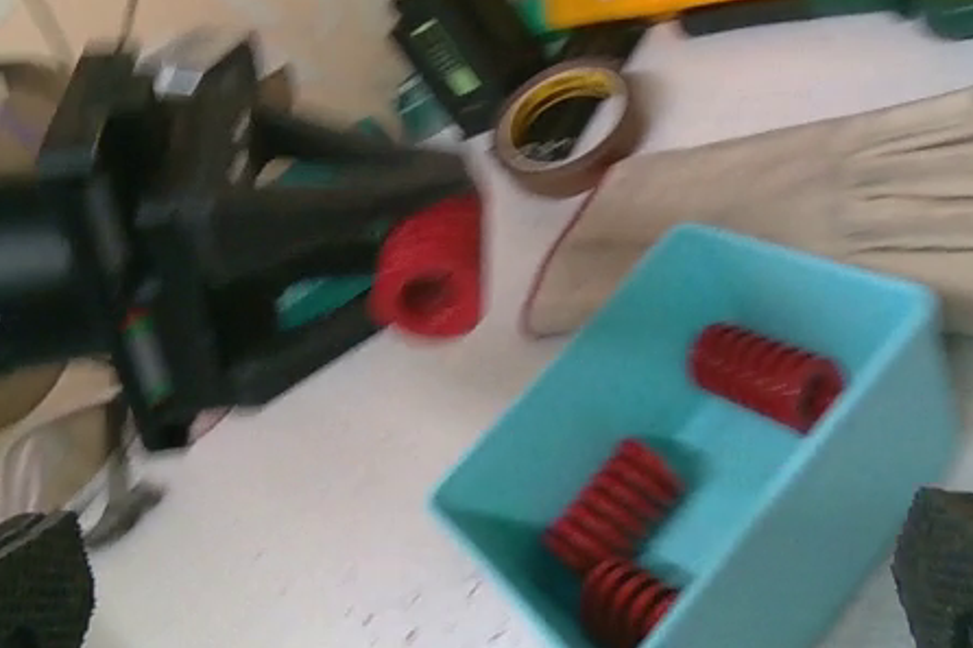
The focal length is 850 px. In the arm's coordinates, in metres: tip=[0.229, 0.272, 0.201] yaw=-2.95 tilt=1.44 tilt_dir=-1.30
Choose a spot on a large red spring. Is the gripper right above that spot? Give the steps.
Large red spring: at (788, 385)
Spot straight below the gripper: below the image
Gap right in the image ≈ 0.021 m
Gap up in the image ≈ 0.160 m
Image right, in the arm's axes = (cos(yaw), sin(yaw)) = (cos(-2.95), sin(-2.95)) = (-0.982, -0.190)
Image up, in the arm's axes = (-sin(yaw), cos(yaw)) = (0.190, -0.982)
Move = gap right × image right + gap up × image up = 0.021 × (-0.982, -0.190) + 0.160 × (0.190, -0.982) = (0.010, -0.161) m
Goal = tip + move = (0.229, 0.272) + (0.010, -0.161) = (0.239, 0.111) m
Length of the move = √(0.010² + (-0.161)²) = 0.161 m
Lined up (within 0.02 m)? 0.161 ≥ 0.02, so no
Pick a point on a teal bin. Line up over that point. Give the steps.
Teal bin: at (788, 518)
Spot straight below the gripper: below the image
Gap right in the image ≈ 0.011 m
Gap up in the image ≈ 0.089 m
Image right, in the arm's axes = (cos(yaw), sin(yaw)) = (cos(-2.95), sin(-2.95)) = (-0.982, -0.190)
Image up, in the arm's axes = (-sin(yaw), cos(yaw)) = (0.190, -0.982)
Move = gap right × image right + gap up × image up = 0.011 × (-0.982, -0.190) + 0.089 × (0.190, -0.982) = (0.006, -0.089) m
Goal = tip + move = (0.229, 0.272) + (0.006, -0.089) = (0.235, 0.183) m
Length of the move = √(0.006² + (-0.089)²) = 0.089 m
Lined up before the move (within 0.02 m)? 0.089 ≥ 0.02, so no
